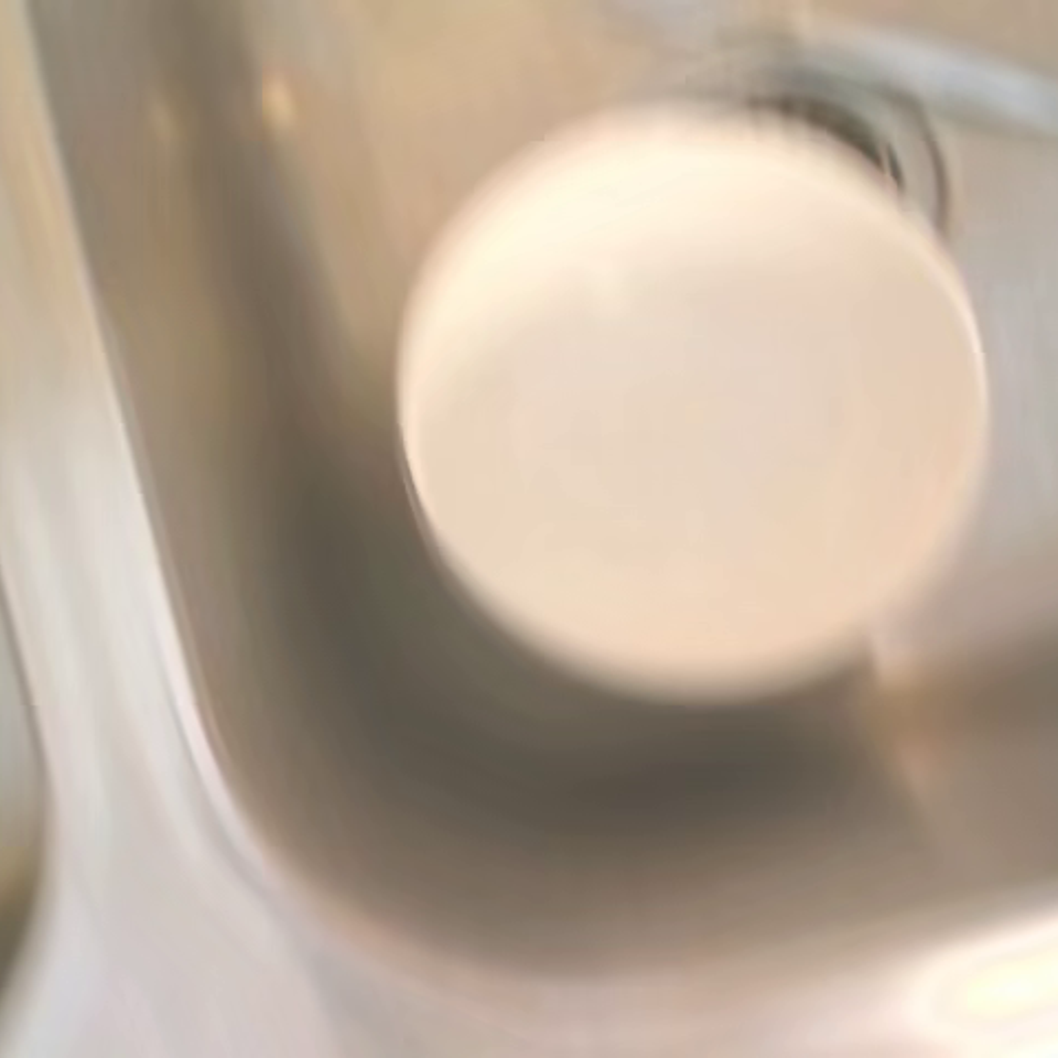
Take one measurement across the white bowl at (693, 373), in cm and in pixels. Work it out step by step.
Physical size ≈ 15.8 cm
Opposite edges: (400, 404), (986, 404)
Size in pixels = 986 − 400 = 586 px
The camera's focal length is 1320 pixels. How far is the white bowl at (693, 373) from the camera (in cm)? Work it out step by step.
Distance from the camera = focal length × physical size ÷ size in pixels = 1320 × 15.8 ÷ 586 = 35.6 cm
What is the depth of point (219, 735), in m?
0.27
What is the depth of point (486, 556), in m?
0.35
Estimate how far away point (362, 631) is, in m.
0.43
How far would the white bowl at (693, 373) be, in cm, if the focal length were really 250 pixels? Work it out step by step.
Distance from the camera = focal length × physical size ÷ size in pixels = 250 × 15.8 ÷ 586 = 6.7 cm
